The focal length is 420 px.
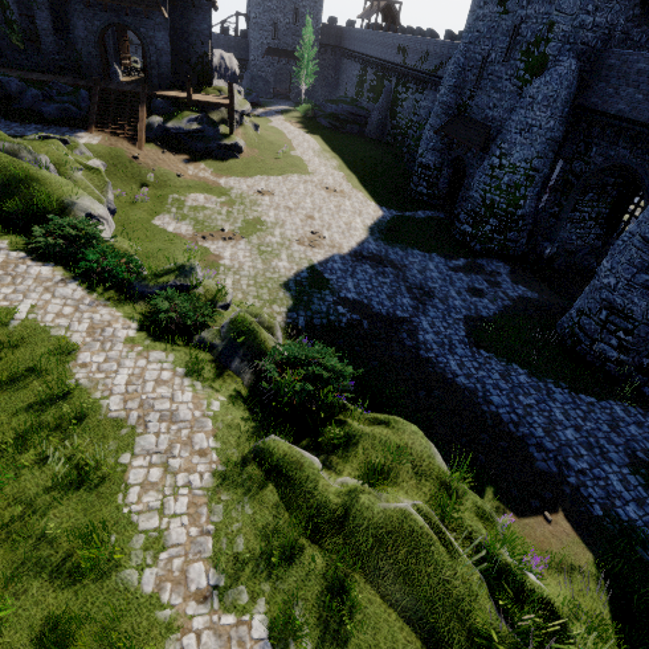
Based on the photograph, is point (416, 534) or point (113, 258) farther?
point (113, 258)

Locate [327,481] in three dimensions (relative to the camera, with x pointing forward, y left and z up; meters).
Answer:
(8.28, -0.06, -3.10)

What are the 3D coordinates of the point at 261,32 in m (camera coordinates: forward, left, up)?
(61.15, 8.93, 41.24)

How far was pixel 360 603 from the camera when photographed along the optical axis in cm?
680

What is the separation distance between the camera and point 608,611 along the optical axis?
9.53 m

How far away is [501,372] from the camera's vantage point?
16425 mm

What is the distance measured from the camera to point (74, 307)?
39.2 ft

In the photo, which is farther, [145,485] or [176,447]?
[176,447]

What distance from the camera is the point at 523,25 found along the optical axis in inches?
930

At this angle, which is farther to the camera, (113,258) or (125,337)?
(113,258)

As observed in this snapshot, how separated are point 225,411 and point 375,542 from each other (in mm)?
4469

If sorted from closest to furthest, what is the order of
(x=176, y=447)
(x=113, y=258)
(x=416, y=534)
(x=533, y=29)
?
(x=416, y=534), (x=176, y=447), (x=113, y=258), (x=533, y=29)

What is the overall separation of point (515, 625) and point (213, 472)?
5.87 metres

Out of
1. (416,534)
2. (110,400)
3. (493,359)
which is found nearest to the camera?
(416,534)

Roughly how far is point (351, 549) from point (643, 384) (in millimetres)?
15705

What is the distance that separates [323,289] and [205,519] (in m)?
12.8

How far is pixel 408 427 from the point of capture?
969 centimetres

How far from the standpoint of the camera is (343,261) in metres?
21.8

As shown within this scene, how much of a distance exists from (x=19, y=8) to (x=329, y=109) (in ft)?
105

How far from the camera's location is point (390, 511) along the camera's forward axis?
776cm

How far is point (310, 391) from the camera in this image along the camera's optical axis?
34.6 feet

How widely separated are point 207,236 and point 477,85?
19900 mm

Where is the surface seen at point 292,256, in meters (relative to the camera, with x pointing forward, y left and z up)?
(21.47, 1.65, 3.42)
